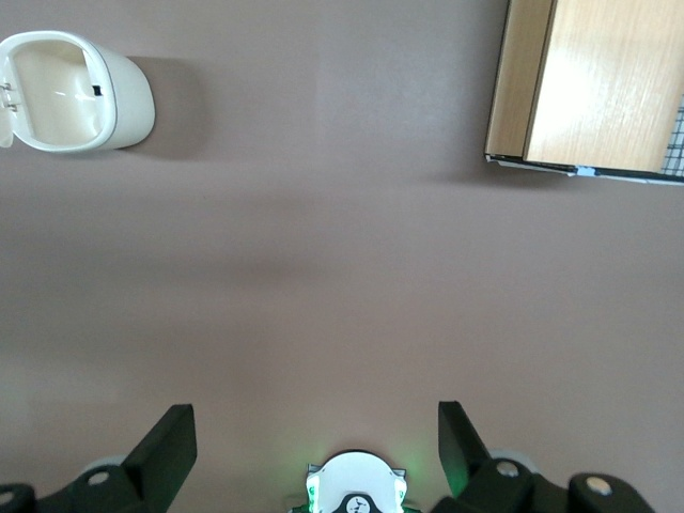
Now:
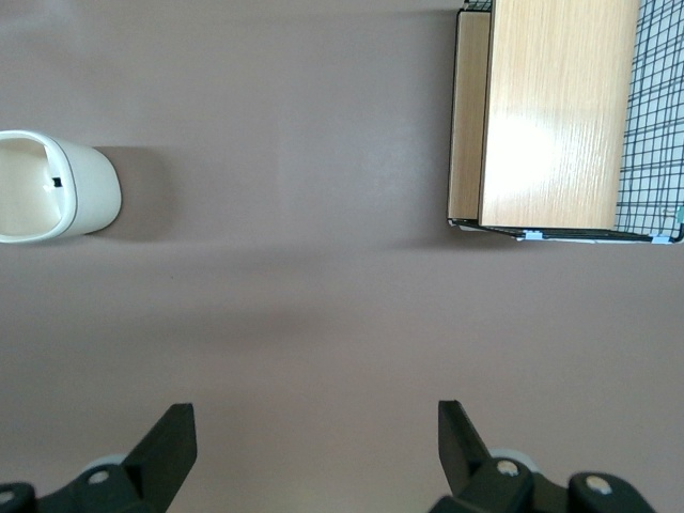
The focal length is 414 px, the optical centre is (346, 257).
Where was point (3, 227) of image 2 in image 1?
[43, 135]
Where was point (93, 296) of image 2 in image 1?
[126, 212]
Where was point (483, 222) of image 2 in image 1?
[529, 157]
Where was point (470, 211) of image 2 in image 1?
[510, 147]
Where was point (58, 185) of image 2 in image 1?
[98, 94]
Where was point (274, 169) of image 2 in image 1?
[311, 91]
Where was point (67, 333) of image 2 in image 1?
[102, 248]
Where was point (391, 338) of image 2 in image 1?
[417, 270]
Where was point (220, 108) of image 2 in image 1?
[259, 21]
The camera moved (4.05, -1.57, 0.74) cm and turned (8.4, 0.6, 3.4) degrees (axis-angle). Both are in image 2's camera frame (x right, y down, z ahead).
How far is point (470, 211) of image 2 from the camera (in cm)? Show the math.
Match in image 1: (510, 147)
Lens distortion: small
Corrected for the turn = (510, 147) rotated by (-8.4, -0.6, -3.4) degrees = (496, 201)
Parallax in x = 496 - 470 = 26 px
Pixels from centre = 496 - 346 = 150 px
Depth = (focal length * move right - pixels from centre * move ahead) / parallax = (414 * 4.05 - 150 * 0.74) / 26 = (1676.7 - 111) / 26 = 1565.7 / 26 = 60.2 cm
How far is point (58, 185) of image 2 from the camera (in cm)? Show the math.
Match in image 1: (98, 94)
Lens distortion: small
Corrected for the turn = (98, 94) rotated by (-8.4, -0.6, -3.4) degrees = (96, 174)
Parallax in x = 96 - 58 = 38 px
Pixels from centre = 96 - 346 = -250 px
Depth = (focal length * move right - pixels from centre * move ahead) / parallax = (414 * 4.05 - (-250) * 0.74) / 38 = (1676.7 - (-185)) / 38 = 1861.7 / 38 = 49.0 cm
